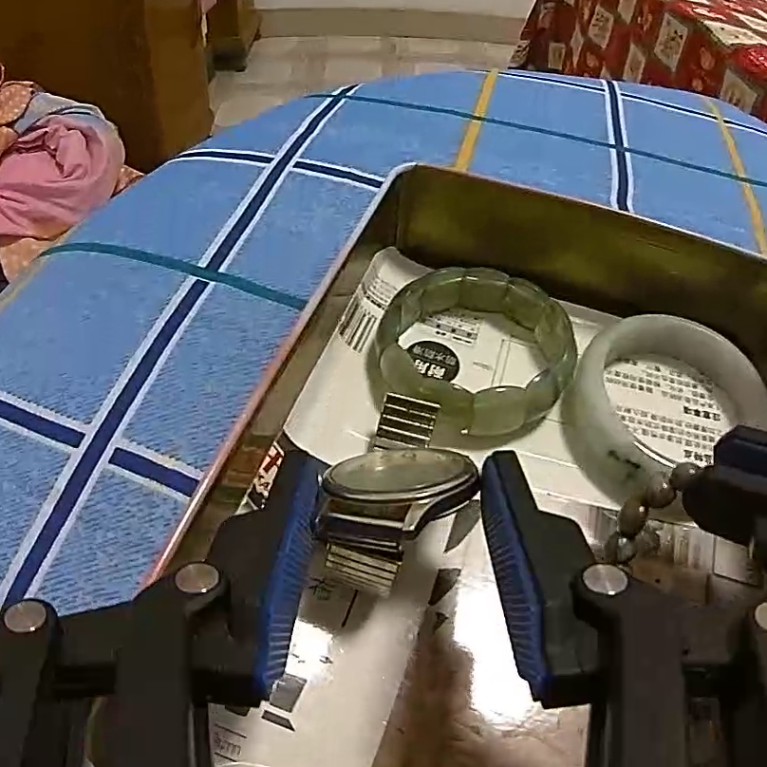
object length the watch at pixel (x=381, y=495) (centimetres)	3.5
